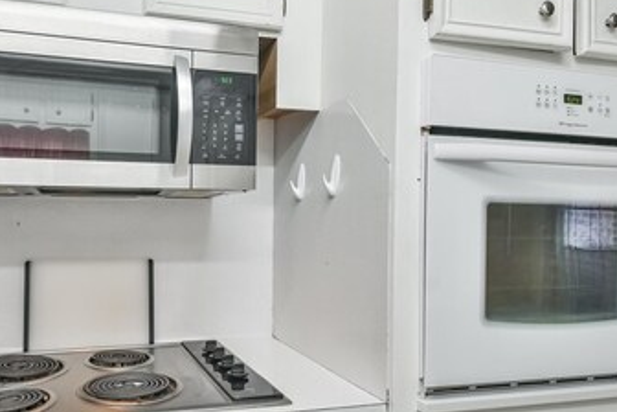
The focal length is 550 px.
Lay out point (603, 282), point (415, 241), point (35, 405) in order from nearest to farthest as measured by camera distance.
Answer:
point (35, 405), point (415, 241), point (603, 282)

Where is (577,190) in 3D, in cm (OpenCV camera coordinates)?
(59, -3, 139)

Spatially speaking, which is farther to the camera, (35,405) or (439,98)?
(439,98)

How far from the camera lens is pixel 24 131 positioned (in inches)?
45.6

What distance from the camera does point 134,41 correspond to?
1.26 metres

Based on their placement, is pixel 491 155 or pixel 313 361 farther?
pixel 313 361

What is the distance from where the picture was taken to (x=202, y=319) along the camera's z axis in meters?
1.72

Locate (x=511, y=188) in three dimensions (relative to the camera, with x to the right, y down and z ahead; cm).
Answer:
(43, -4, 131)

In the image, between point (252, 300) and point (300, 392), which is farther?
point (252, 300)

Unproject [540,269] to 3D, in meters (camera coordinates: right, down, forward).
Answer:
(0.51, 0.15, 1.38)

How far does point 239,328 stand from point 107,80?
0.92 m

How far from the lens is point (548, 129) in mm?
1371

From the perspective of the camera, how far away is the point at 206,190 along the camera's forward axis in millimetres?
1371

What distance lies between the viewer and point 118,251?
1.60 meters

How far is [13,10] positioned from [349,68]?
812 mm

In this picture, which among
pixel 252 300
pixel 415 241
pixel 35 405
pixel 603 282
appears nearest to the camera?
pixel 35 405

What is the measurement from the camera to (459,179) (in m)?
1.26

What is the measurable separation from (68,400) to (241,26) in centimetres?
101

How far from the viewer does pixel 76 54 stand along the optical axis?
120cm

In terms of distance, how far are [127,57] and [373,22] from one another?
58 cm

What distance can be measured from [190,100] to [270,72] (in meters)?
0.32

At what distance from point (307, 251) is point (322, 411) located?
0.51 m

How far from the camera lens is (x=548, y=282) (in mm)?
1391
